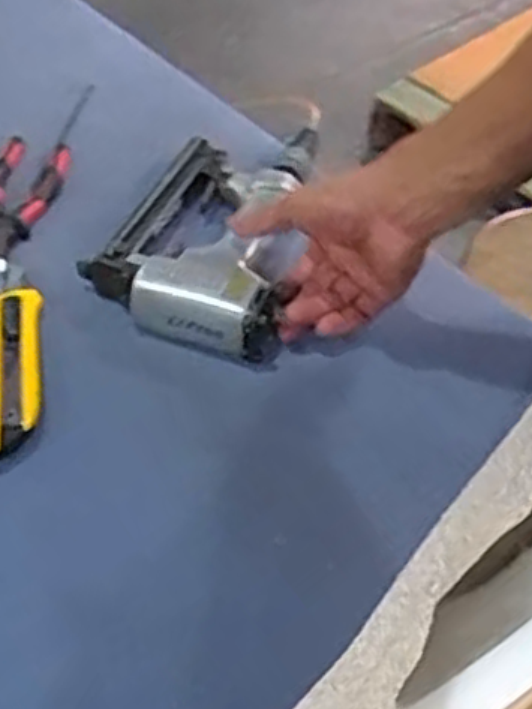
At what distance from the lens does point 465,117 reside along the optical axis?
1.796ft

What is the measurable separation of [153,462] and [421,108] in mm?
1698

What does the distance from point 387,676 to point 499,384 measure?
0.442 metres

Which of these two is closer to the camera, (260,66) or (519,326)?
(519,326)

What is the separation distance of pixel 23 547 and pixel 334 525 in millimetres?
176

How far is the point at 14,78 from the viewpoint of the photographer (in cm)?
85.1

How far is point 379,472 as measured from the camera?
1.951 feet

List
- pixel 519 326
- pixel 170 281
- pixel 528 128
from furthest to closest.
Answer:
pixel 519 326 → pixel 170 281 → pixel 528 128

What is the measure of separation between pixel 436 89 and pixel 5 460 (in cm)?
176.1

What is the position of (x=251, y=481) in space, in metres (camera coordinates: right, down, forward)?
(-0.009, 0.076, 0.575)

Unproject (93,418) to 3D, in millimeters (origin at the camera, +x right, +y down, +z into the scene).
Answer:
(-105, 39, 587)

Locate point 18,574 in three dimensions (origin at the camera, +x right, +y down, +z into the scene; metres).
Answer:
(-0.134, 0.119, 0.517)

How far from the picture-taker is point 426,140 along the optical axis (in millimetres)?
563

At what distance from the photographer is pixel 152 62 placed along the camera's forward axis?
2.995ft

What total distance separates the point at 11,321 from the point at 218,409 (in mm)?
146

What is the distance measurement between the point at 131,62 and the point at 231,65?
1579 millimetres

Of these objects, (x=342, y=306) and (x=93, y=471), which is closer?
(x=93, y=471)

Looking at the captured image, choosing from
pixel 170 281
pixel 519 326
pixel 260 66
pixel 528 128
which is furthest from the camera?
pixel 260 66

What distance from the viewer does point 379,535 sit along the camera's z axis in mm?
555

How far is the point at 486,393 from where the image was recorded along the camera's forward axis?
65.5 cm

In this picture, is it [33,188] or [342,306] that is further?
[33,188]

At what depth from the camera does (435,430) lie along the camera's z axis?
62.3 centimetres

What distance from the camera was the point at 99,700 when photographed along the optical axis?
1.554 ft
